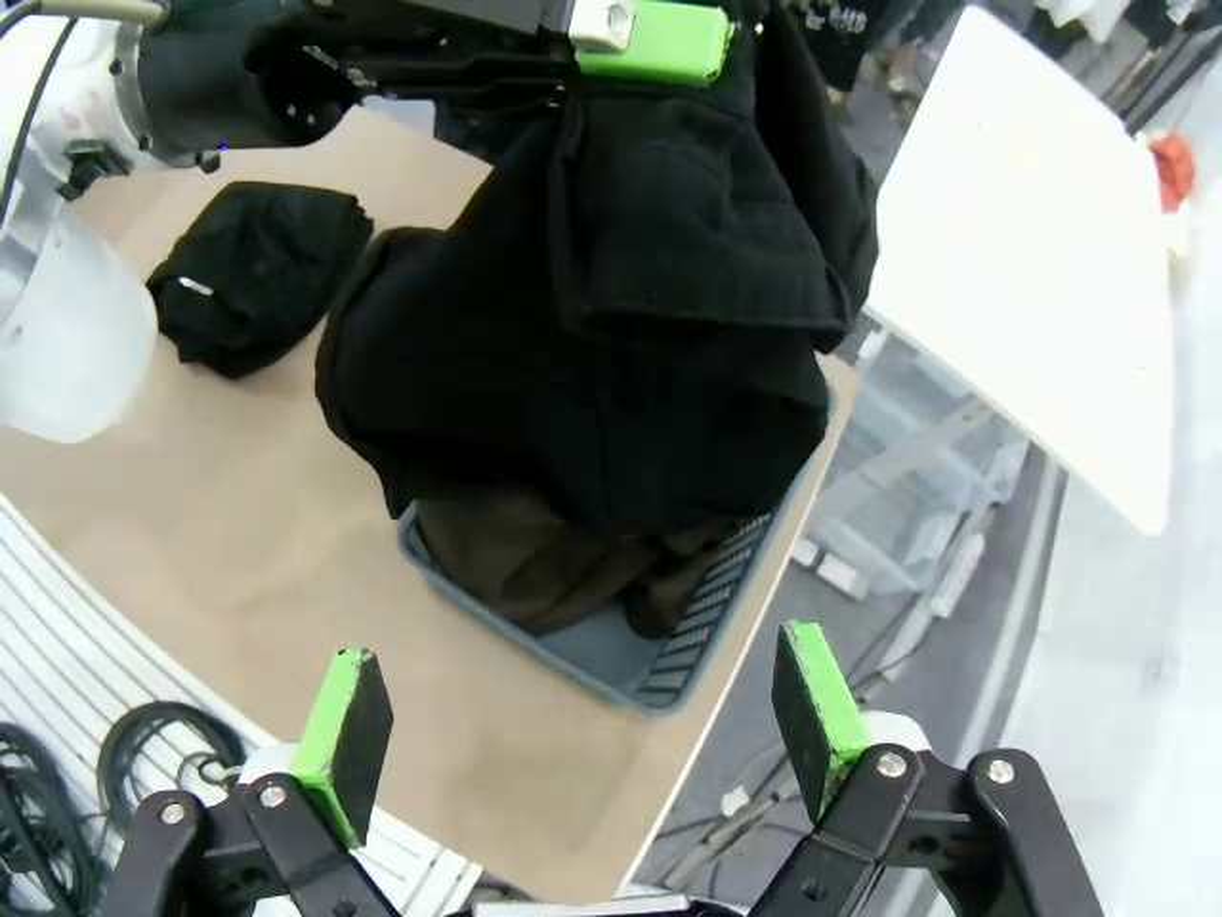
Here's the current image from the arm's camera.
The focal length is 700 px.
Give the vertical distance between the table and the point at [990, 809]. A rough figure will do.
approximately 0.49 m
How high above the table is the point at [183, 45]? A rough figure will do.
approximately 0.45 m
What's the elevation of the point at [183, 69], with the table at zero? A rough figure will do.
approximately 0.45 m
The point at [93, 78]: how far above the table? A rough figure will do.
approximately 0.44 m
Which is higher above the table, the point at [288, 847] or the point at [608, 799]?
the point at [288, 847]
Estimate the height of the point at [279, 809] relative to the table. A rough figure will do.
approximately 0.47 m
